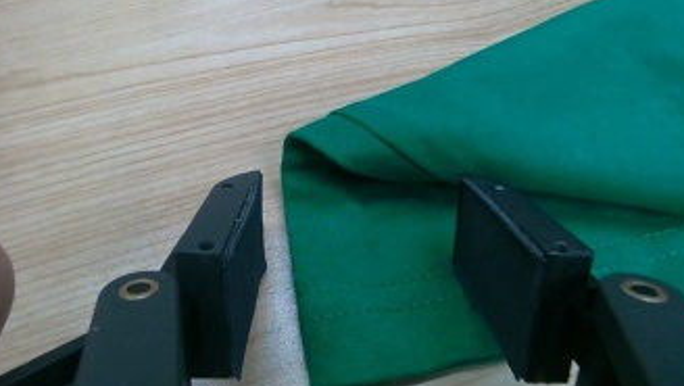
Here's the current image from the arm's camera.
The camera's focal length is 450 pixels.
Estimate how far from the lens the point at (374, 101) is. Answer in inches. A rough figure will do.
The point at (374, 101) sits about 5 inches away.
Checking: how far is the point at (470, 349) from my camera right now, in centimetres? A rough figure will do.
About 9 centimetres.
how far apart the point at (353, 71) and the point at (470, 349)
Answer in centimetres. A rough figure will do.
Approximately 9 centimetres.
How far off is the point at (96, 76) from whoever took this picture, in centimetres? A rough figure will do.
It's 14 centimetres away.
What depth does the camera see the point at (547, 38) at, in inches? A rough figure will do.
5 inches from the camera.
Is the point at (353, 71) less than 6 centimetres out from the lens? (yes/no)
No
